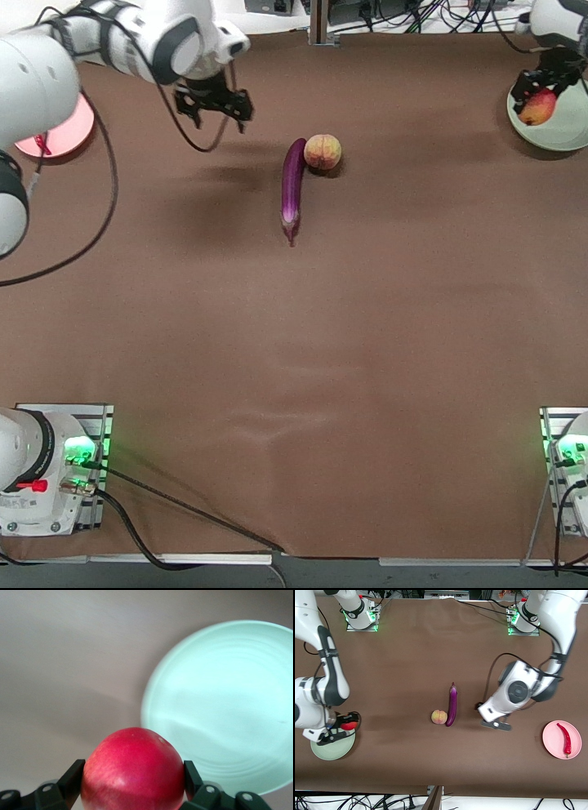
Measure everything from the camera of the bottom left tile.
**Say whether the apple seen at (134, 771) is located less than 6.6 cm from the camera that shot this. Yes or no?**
no

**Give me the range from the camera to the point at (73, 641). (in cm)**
23.4 cm

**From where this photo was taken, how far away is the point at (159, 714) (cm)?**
23.8 cm

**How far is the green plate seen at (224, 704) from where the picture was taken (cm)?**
23.5 cm

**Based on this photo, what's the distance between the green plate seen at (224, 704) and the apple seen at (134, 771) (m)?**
0.167 m

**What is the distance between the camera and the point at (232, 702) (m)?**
0.233 m

